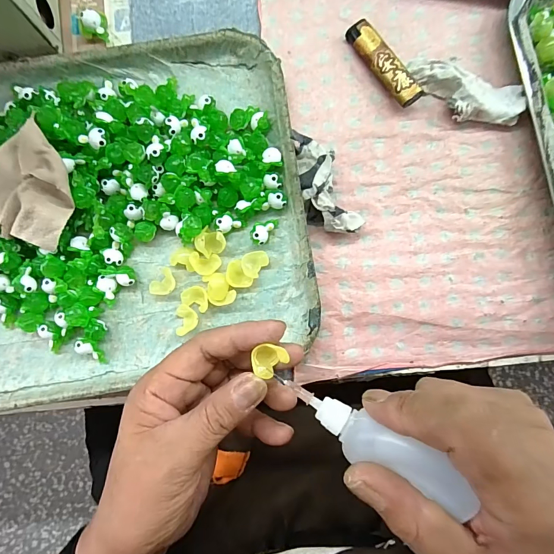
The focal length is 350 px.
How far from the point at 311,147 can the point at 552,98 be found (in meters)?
0.196

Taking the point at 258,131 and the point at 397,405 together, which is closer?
the point at 397,405

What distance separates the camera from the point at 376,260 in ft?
0.956

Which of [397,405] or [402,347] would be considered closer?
[397,405]

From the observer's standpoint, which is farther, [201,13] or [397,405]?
[201,13]

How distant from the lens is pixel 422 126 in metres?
0.297

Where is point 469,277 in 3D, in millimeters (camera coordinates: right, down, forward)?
(159, 1, 293)

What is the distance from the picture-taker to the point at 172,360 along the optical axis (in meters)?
0.211

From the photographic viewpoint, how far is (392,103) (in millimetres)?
298

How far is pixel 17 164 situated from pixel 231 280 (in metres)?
0.169

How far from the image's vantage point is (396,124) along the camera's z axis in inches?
11.62

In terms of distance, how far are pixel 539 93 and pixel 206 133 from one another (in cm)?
26.0

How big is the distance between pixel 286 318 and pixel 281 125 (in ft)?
0.494

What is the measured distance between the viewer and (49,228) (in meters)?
0.258

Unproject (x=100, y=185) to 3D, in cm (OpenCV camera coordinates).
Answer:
(-13.7, -7.1, 27.5)

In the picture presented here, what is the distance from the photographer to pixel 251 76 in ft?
0.951

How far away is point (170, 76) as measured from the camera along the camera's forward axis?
291mm

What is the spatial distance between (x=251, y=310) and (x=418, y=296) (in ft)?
0.452

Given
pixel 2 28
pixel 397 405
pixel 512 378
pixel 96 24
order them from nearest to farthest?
pixel 397 405 → pixel 2 28 → pixel 96 24 → pixel 512 378

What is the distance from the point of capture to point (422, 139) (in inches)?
11.66

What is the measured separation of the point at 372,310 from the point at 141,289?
188 millimetres

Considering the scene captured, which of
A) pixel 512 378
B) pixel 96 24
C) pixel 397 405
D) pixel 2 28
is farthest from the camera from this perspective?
pixel 512 378

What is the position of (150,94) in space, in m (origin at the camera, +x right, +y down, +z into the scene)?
(-0.097, -0.141, 0.274)
